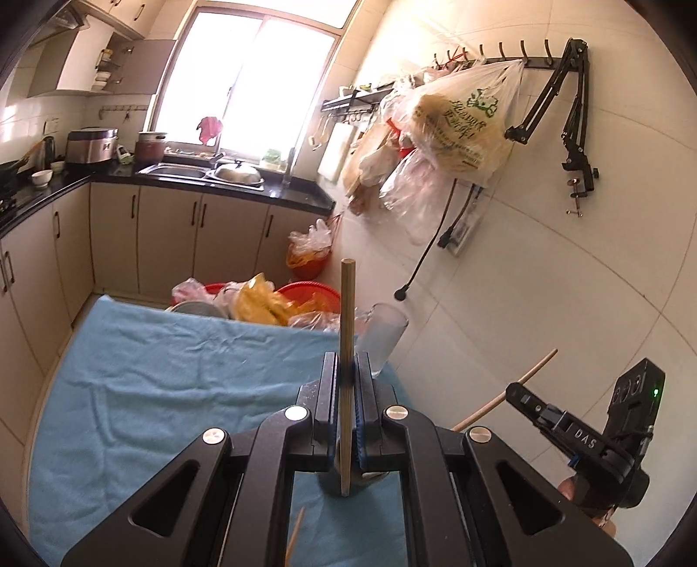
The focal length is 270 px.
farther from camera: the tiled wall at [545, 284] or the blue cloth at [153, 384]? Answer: tiled wall
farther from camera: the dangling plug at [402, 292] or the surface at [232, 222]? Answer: surface at [232, 222]
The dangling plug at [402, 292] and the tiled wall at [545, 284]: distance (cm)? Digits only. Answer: 41.8
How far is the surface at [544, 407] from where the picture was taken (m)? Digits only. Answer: 0.166
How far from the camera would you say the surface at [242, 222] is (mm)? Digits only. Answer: 1311
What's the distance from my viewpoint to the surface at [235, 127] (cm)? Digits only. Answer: 149.4
